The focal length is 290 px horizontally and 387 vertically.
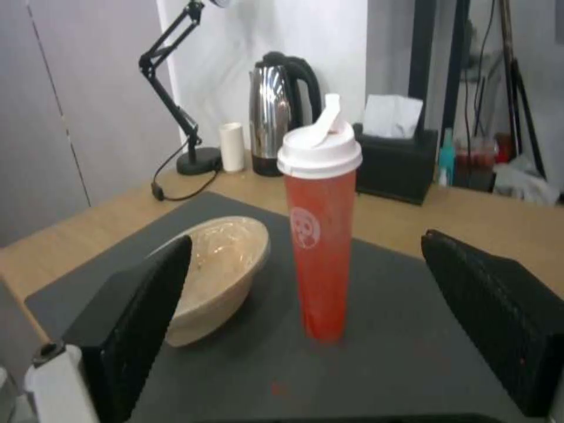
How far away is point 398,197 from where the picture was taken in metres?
0.615

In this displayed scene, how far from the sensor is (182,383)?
333 millimetres

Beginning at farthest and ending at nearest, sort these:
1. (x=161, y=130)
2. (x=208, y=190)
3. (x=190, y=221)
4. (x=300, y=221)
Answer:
(x=161, y=130) → (x=208, y=190) → (x=190, y=221) → (x=300, y=221)

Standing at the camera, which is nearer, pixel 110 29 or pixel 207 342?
pixel 207 342

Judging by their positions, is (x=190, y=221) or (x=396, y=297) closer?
(x=396, y=297)

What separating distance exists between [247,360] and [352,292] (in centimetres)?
16.9

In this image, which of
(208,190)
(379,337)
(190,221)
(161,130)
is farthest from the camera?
(161,130)

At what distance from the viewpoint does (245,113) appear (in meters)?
0.979

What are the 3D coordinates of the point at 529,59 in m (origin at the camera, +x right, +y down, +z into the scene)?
(1.740, -0.815, 2.001)

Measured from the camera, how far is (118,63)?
1071 mm

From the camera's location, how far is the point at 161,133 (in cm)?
121.7

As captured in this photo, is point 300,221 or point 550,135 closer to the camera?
point 300,221

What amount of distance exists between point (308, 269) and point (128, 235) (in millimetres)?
466

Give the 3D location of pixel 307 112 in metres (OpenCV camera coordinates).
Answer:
(0.071, -0.216, 0.818)

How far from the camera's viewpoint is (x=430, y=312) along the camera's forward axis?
1.237 feet

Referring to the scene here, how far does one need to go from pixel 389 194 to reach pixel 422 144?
0.101 meters

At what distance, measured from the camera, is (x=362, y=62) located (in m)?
0.684

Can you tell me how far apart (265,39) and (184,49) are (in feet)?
1.356

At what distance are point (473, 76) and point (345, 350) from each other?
1486 millimetres

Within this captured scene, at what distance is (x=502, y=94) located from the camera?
6.927ft

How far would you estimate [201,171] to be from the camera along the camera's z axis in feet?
2.792

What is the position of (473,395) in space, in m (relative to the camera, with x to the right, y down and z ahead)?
(0.195, 0.140, 0.290)

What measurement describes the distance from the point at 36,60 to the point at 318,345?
114.7 centimetres
